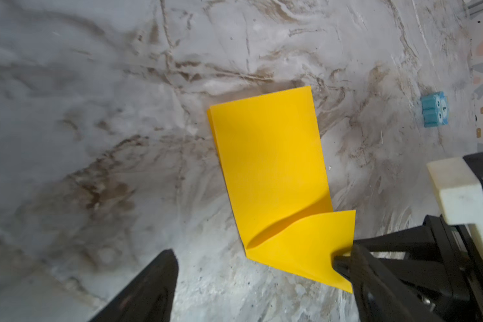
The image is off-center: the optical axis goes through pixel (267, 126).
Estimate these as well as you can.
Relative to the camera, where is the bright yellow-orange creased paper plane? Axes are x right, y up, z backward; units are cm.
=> (2.3, -6.9, -17.3)
